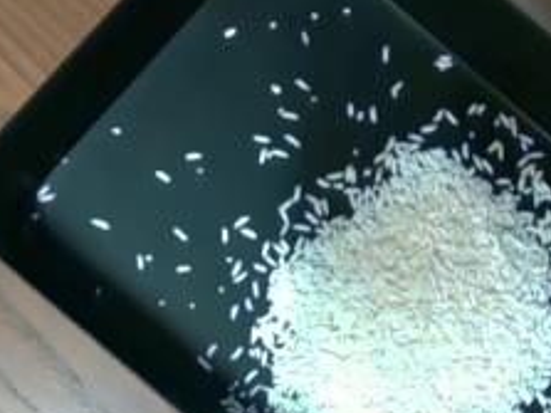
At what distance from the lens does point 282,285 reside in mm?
309

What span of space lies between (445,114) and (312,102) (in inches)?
2.10

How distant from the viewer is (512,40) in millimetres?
315

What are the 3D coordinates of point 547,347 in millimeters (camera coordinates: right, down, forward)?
(106, 56, 311)

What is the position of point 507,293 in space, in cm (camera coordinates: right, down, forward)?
(9.1, 3.4, 31.4)

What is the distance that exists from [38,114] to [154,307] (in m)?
0.08

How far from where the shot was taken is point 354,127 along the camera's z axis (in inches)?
12.71

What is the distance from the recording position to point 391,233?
12.43 inches

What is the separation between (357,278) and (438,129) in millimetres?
68

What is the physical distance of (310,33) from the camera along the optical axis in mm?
329

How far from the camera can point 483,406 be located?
306mm

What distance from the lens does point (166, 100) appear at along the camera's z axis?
0.32m

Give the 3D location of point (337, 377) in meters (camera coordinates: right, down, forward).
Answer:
(0.024, 0.066, 0.304)

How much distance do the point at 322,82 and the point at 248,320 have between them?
98 mm

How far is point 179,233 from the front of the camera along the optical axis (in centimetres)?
31.1

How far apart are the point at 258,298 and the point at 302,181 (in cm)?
4.9

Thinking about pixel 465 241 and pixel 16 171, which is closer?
pixel 16 171

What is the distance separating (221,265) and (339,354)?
2.25 inches

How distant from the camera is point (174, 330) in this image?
0.30 m
